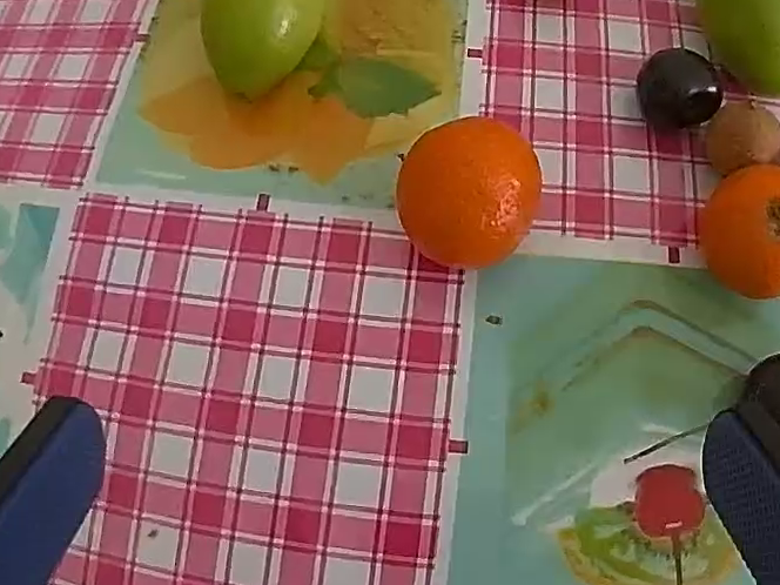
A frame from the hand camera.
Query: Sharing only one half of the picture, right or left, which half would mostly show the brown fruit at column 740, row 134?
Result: Right.
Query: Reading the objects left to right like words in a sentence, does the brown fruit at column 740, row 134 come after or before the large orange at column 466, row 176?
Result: After.
